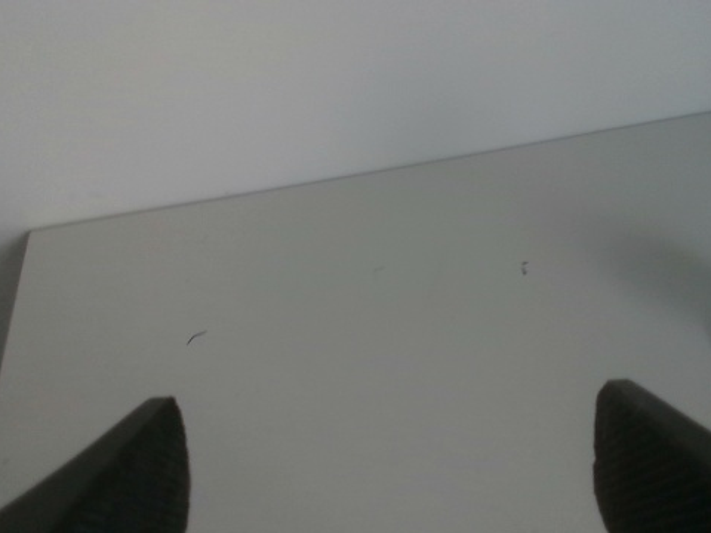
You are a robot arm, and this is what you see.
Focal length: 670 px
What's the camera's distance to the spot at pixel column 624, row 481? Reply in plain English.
Measured from the camera, the spot at pixel column 624, row 481 is 0.106 m away.
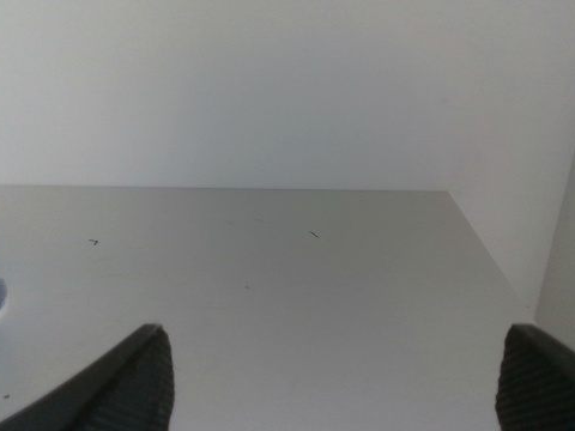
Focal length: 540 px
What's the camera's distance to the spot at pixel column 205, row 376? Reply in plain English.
Measured from the camera, the spot at pixel column 205, row 376 is 0.368 m away.
